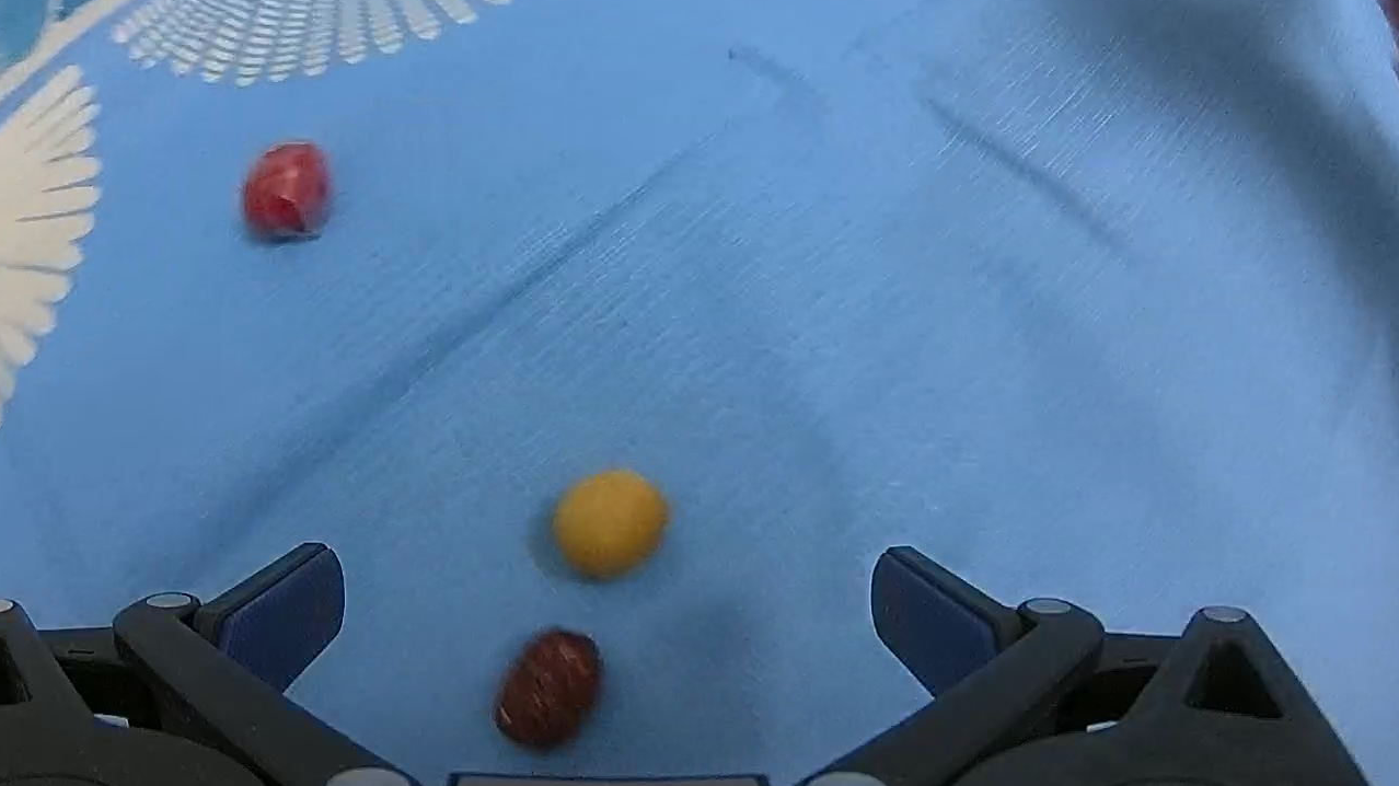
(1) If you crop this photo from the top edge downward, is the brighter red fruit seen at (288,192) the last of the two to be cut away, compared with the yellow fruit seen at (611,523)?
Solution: no
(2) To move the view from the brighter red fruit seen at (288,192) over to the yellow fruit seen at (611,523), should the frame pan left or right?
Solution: right
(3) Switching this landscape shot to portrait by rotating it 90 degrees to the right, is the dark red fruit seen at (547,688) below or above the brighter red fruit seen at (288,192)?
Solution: below
